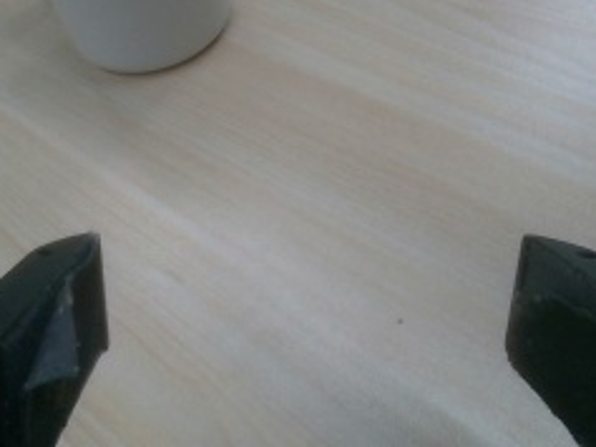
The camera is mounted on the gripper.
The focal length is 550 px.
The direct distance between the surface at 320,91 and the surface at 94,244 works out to 0.135 meters.
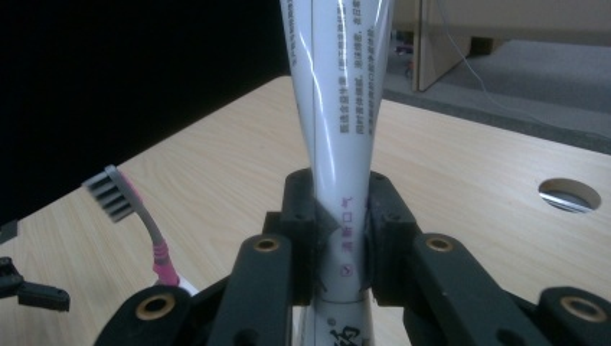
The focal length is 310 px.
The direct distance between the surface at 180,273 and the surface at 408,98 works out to 1.681 meters.
